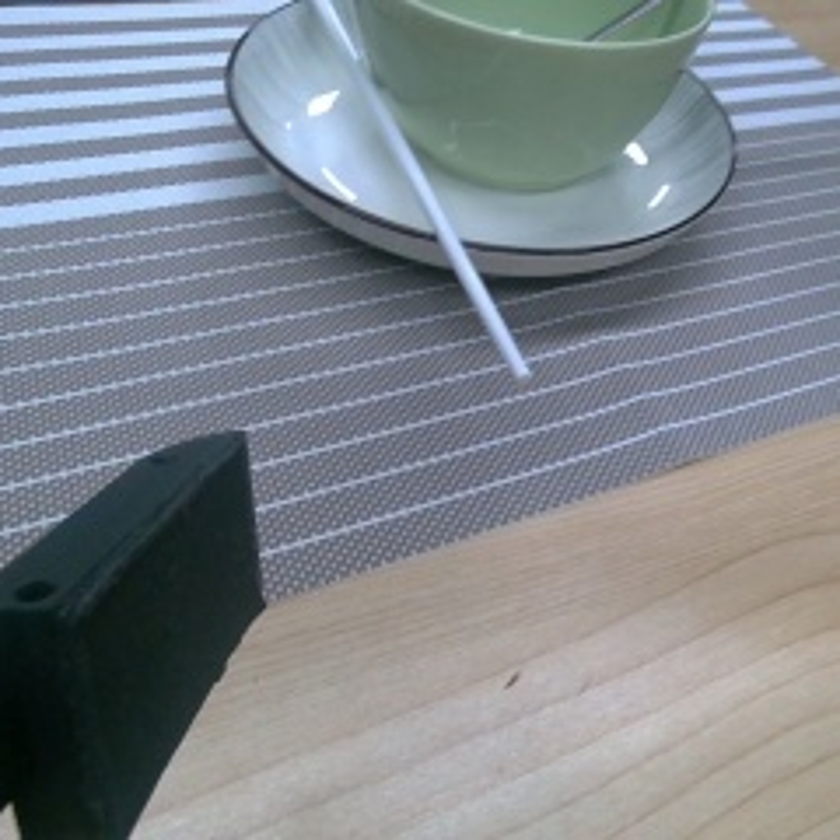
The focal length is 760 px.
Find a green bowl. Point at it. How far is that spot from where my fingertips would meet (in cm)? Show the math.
Where the fingertips would meet: pixel (570, 470), depth ≈ 11.4 cm
Green bowl: pixel (523, 99), depth ≈ 22.5 cm
Forward = object depth - fingertip depth = 22.5 - 11.4 = 11.1 cm
Right of the fingertips ≈ -0.4 cm
Down from the fingertips ≈ -10.2 cm
Distance = sqrt(forward^2 + right^2 + down^2) = sqrt(11.1^2 + (-0.4)^2 + (-10.2)^2) = 15.1 cm
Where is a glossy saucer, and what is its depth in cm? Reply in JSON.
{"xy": [677, 183], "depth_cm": 28.2}
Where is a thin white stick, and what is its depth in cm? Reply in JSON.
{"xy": [397, 145], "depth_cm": 23.0}
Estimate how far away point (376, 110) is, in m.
0.24
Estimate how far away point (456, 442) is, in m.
0.21
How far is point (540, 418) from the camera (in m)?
0.22
